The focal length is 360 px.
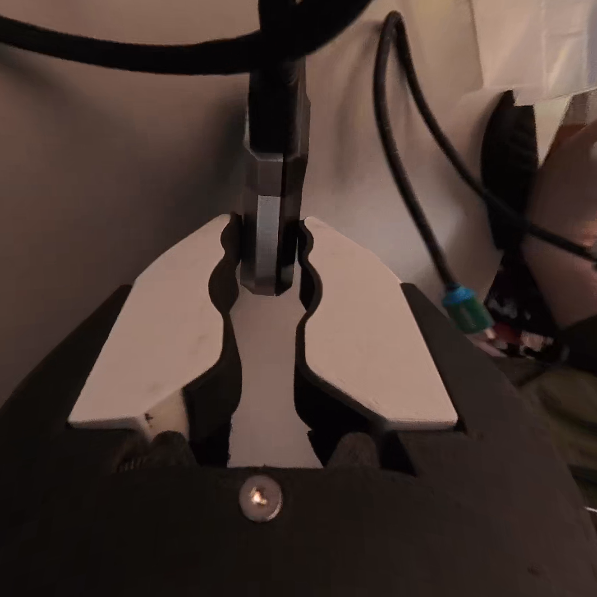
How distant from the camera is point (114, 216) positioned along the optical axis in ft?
0.418

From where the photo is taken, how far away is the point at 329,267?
10.0 cm

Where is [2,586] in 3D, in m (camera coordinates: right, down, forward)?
(-0.035, 0.033, 0.045)

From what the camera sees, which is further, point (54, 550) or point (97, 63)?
point (97, 63)

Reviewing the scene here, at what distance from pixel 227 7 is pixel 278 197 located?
9.8 centimetres

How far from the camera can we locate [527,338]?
1.960 m

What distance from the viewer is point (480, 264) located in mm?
437

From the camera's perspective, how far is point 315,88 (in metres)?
0.184

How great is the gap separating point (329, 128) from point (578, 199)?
0.322 meters

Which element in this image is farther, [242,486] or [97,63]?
[97,63]

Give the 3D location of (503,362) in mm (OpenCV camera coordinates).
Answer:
(283, 81, 554)

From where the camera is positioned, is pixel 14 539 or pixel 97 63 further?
pixel 97 63

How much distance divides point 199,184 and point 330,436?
0.378ft

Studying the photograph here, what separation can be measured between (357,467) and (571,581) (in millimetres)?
28

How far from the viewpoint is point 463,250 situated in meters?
0.394

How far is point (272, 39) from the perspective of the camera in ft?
0.212

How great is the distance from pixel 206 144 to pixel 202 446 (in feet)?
0.473

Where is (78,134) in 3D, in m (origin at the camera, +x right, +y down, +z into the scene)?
(-0.075, -0.056, 0.111)

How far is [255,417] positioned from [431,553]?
17.1 centimetres

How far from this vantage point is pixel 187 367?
0.074 metres

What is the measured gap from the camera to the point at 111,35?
109 millimetres
